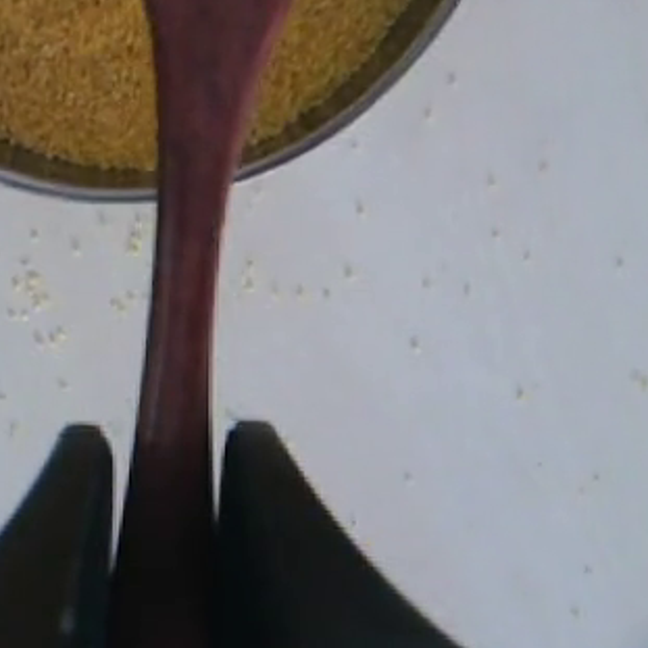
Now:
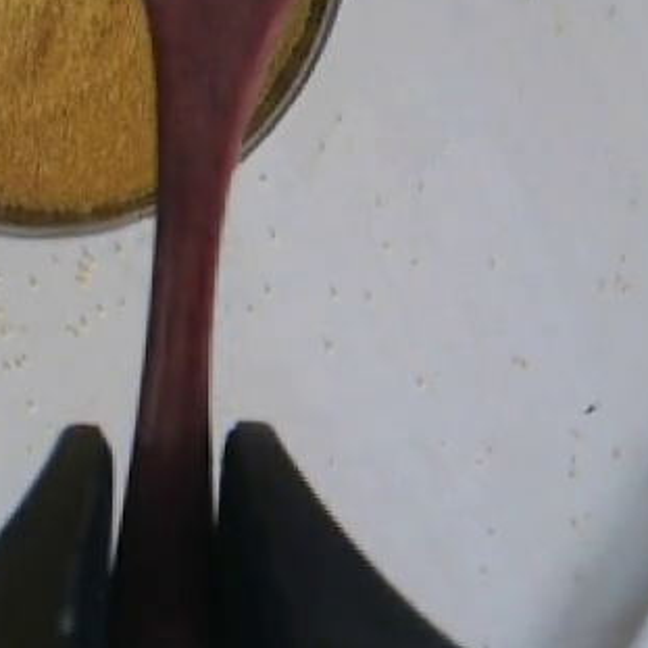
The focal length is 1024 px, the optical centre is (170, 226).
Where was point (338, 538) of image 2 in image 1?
on the gripper
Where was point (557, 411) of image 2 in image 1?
out of view
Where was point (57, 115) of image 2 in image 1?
[120, 53]
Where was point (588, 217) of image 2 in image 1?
out of view
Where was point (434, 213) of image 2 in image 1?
[553, 198]
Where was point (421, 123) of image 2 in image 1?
[548, 91]
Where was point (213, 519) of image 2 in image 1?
on the gripper
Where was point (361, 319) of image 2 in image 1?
[455, 316]
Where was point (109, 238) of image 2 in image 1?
hidden
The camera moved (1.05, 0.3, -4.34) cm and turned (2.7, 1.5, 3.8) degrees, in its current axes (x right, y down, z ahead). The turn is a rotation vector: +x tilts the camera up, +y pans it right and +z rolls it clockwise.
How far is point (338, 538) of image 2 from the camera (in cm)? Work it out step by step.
Same point in image 1: it moves with the camera, so can't triangulate
Estimated depth ≈ 9.2 cm
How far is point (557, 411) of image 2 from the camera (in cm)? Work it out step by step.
Same point in image 1: out of view, so can't triangulate
Estimated depth ≈ 30.5 cm
